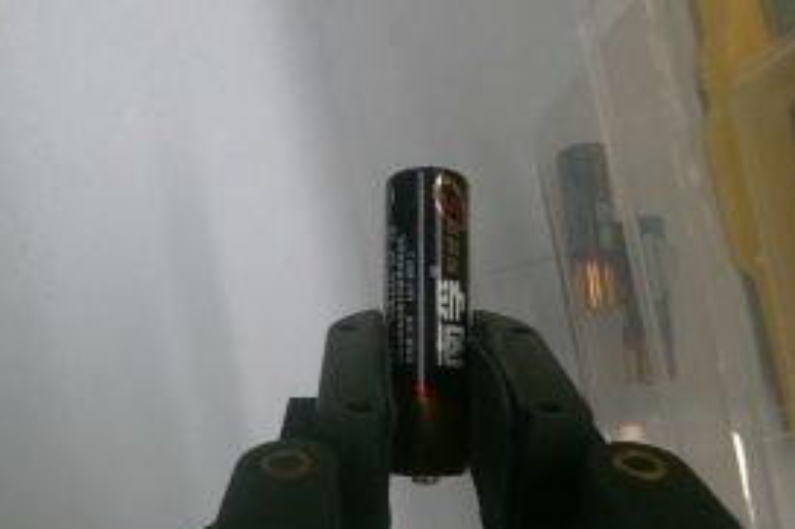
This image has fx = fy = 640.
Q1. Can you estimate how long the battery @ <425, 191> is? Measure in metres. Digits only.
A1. 0.051

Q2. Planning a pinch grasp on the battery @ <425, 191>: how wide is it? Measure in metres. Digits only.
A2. 0.013

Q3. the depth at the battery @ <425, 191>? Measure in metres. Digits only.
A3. 0.103

